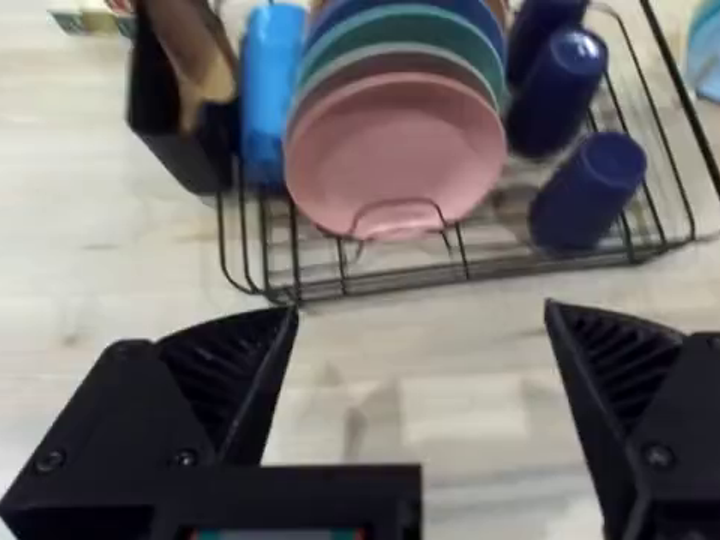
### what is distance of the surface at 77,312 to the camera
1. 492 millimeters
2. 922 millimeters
1

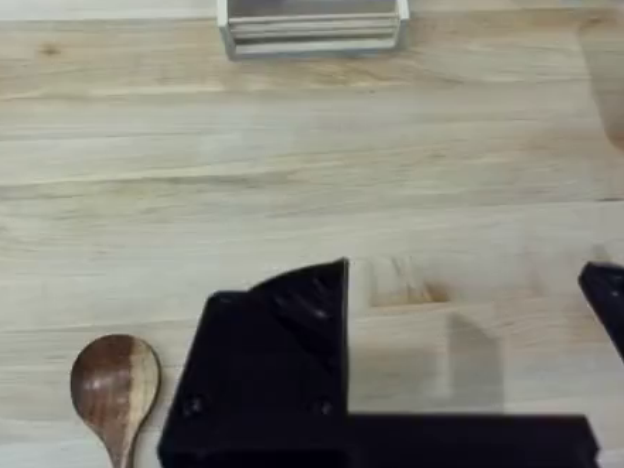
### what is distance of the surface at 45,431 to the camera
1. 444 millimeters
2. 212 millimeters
1

